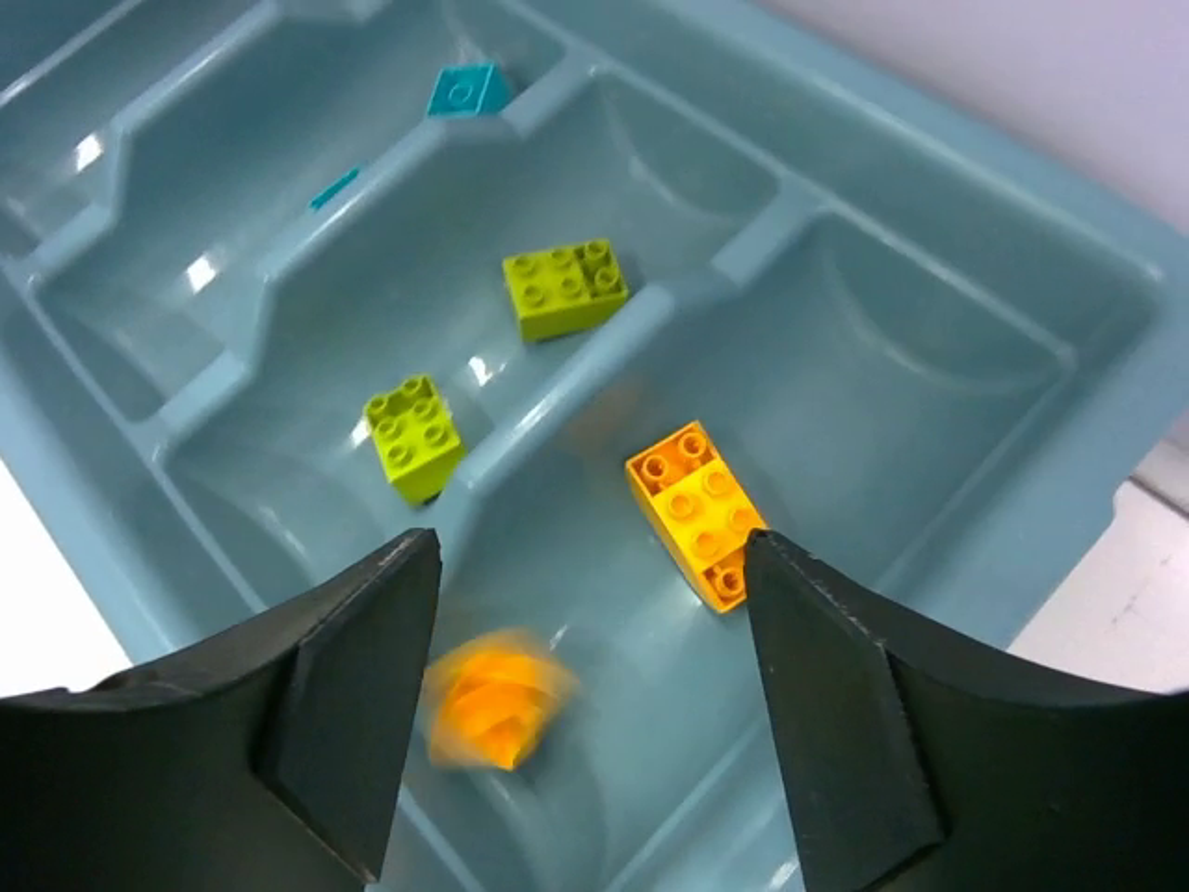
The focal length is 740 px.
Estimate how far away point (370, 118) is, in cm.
36.6
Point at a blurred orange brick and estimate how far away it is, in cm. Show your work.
Pixel: (491, 707)
Endpoints: (437, 763), (535, 641)
Span in pixels = √((535 - 437)² + (763 - 641)²) = 156 px
Actual span ≈ 5.2 cm
Depth = focal length · actual span / span in pixels = 740 · 5.2 / 156 = 24.7 cm
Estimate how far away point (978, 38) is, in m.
0.22
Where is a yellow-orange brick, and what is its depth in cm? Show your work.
Pixel: (693, 513)
Endpoints: (665, 543), (745, 492)
Span in pixels = √((745 - 665)² + (543 - 492)²) = 95 px
Actual span ≈ 3.4 cm
Depth = focal length · actual span / span in pixels = 740 · 3.4 / 95 = 26.5 cm
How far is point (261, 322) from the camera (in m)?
0.28
